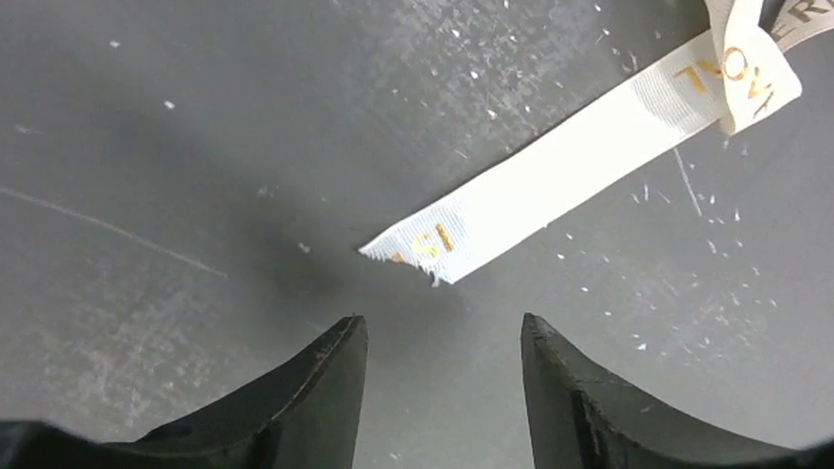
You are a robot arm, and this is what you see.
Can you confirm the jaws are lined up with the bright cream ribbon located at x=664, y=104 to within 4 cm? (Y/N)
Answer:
N
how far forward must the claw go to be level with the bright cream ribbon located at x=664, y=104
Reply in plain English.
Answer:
About 6.6 cm, forward only.
